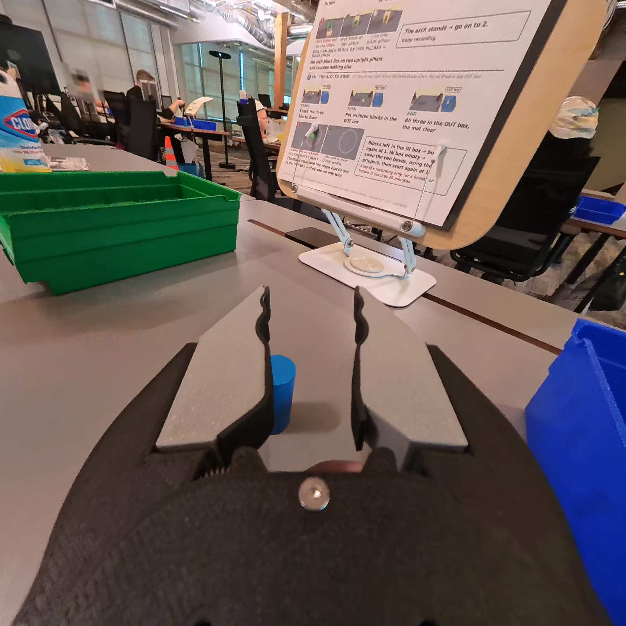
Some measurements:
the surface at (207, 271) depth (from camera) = 41.8 cm
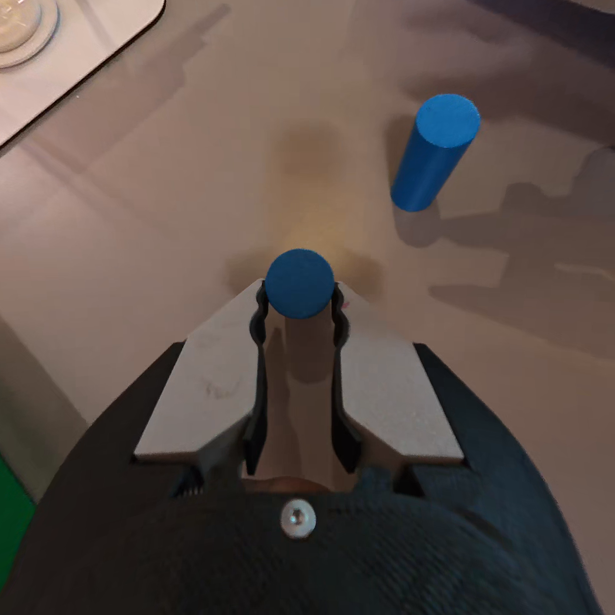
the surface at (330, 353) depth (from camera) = 18.7 cm
